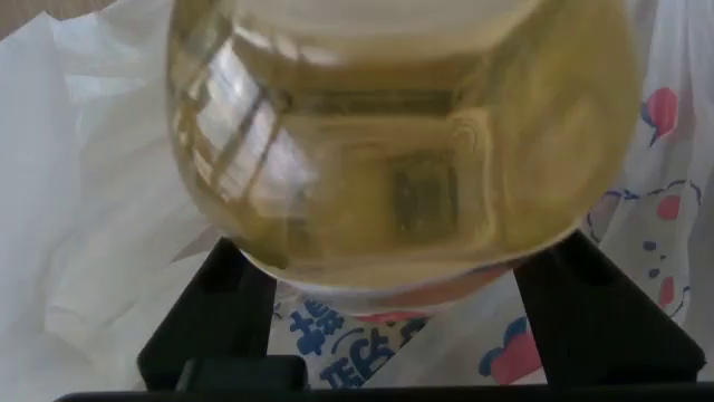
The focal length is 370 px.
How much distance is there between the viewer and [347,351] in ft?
0.522

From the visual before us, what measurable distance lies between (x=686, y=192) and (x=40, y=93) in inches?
9.70

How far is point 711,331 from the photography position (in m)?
0.116

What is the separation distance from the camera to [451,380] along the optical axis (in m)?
0.150

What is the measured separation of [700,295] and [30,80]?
0.778 ft

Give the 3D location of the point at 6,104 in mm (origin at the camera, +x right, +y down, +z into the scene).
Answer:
(-113, -30, 115)

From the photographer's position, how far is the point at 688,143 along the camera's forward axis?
15.3cm

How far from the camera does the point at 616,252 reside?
6.06 inches

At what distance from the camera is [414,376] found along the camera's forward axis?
0.151 metres

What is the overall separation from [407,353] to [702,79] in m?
0.170

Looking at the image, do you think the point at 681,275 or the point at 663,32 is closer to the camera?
the point at 681,275

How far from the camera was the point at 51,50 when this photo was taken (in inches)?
5.02

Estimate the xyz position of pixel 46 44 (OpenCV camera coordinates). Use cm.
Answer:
(-10.9, -5.4, 12.6)

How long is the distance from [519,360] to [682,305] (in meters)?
0.059

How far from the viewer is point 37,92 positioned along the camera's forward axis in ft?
0.405

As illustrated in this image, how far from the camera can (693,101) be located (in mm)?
155

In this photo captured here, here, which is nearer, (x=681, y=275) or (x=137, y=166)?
(x=681, y=275)

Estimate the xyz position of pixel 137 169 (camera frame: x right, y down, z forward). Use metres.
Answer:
(-0.100, -0.013, 0.164)

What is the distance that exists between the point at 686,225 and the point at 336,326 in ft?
0.480

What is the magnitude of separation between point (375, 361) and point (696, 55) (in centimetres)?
19.1
